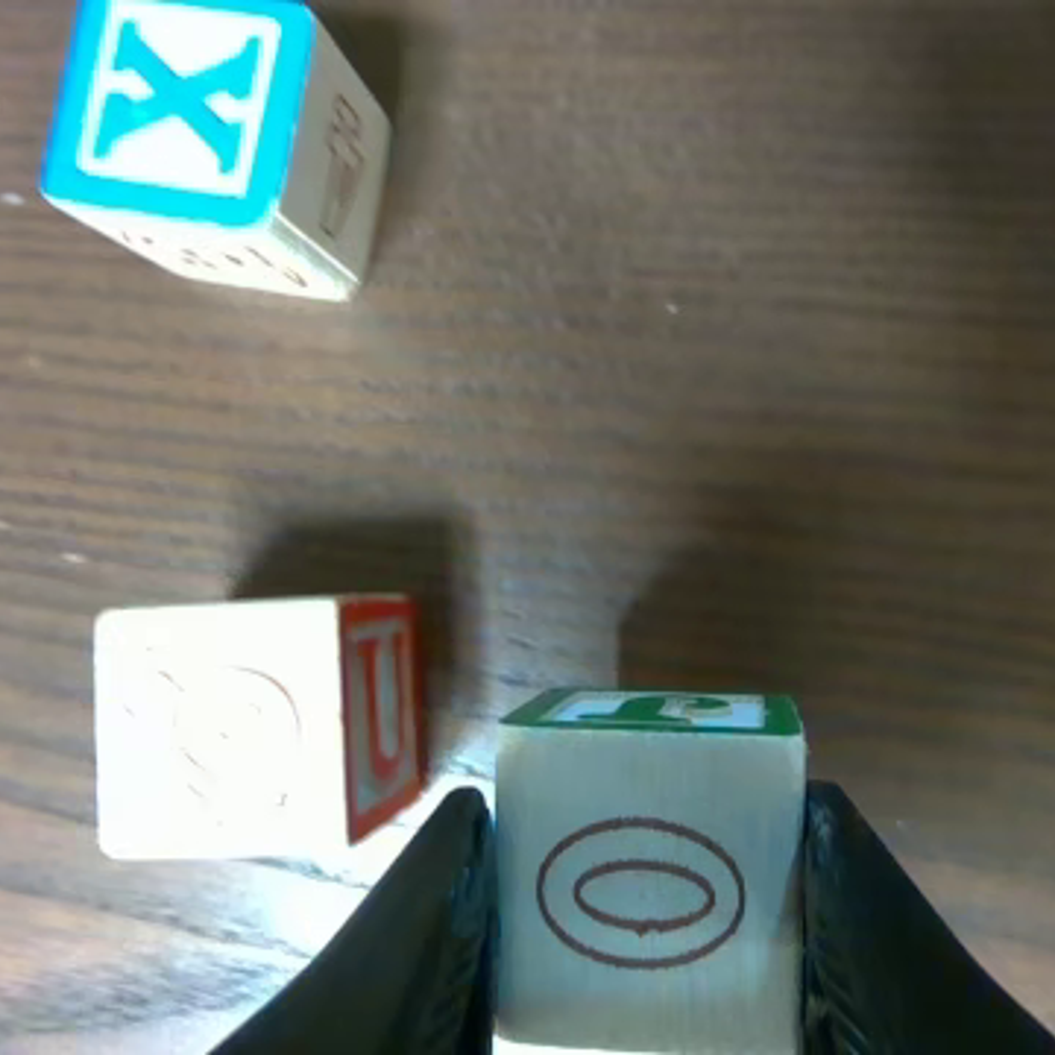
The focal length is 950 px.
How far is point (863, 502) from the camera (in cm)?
13.5
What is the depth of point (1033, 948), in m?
0.130
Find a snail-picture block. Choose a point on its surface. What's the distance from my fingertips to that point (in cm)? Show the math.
Where the fingertips would meet: at (628, 872), depth ≈ 9.5 cm
Snail-picture block: at (649, 778), depth ≈ 8.9 cm
Forward = object depth − fingertip depth = 8.9 − 9.5 = -0.6 cm
Right of the fingertips ≈ 0.2 cm
Down from the fingertips ≈ -1.1 cm
Straight-line distance = √(forward² + right² + down²) = √((-0.6)² + 0.2² + (-1.1)²) = 1.3 cm
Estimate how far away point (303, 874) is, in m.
0.139
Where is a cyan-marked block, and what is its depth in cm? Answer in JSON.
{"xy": [218, 145], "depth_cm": 11.4}
